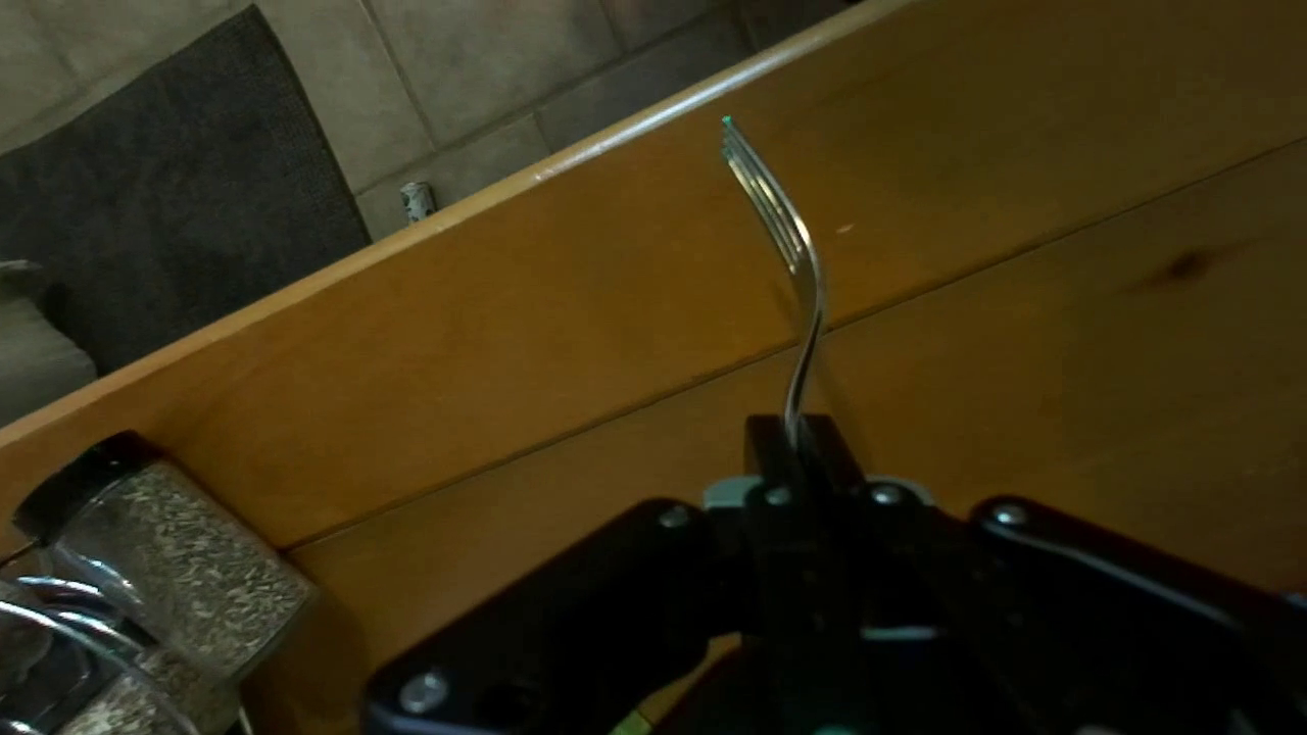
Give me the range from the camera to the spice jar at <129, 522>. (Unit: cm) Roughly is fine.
25
